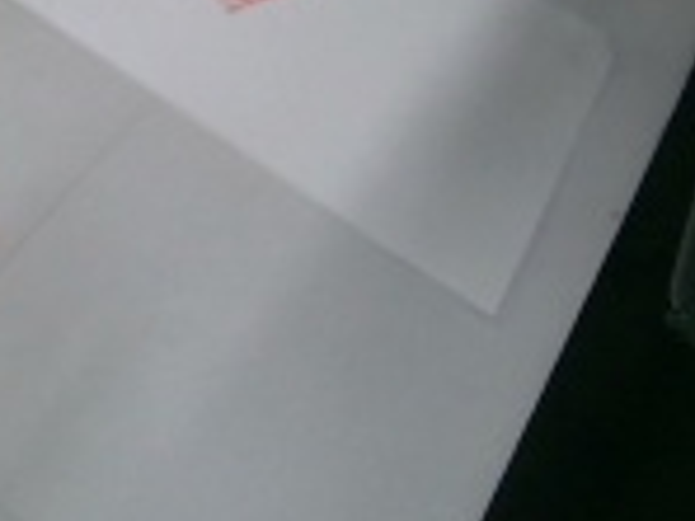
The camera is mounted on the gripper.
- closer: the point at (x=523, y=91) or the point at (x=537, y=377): point at (x=537, y=377)
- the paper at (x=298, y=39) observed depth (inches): 10.3
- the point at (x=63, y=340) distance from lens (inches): 7.8
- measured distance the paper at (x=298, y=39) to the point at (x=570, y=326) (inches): 3.7
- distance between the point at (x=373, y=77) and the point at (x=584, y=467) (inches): 4.1
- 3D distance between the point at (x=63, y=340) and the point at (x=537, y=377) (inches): 4.1
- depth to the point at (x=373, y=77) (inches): 10.4
